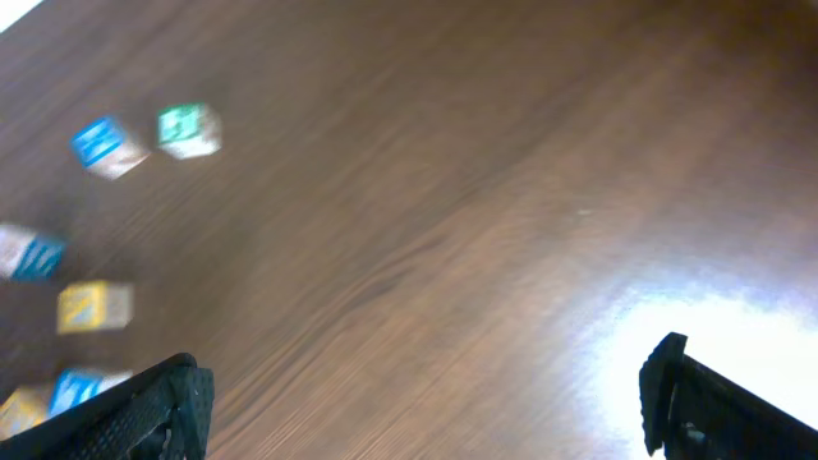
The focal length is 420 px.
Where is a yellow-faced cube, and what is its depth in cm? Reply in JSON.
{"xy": [95, 304], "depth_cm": 30.0}
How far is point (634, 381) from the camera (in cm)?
30.6
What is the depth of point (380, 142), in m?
0.348
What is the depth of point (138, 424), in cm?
7.0
